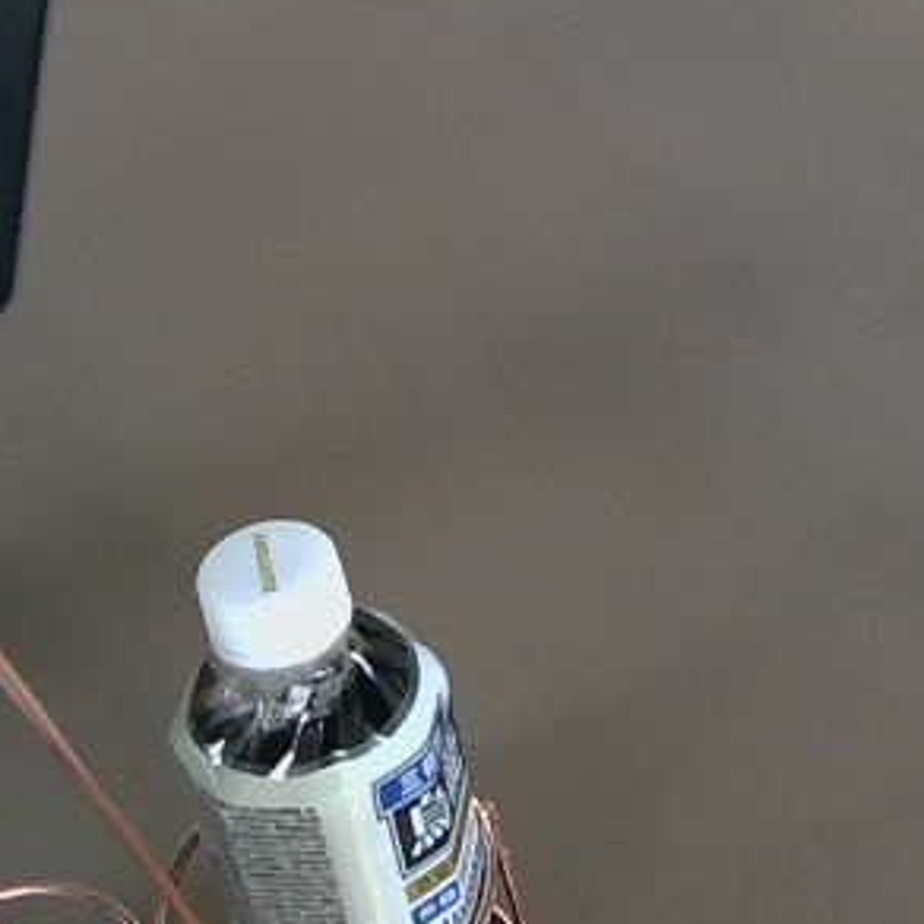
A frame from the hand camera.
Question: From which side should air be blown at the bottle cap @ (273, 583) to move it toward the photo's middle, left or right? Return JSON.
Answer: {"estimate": "left"}

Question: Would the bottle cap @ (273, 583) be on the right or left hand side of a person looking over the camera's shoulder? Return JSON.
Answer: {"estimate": "left"}

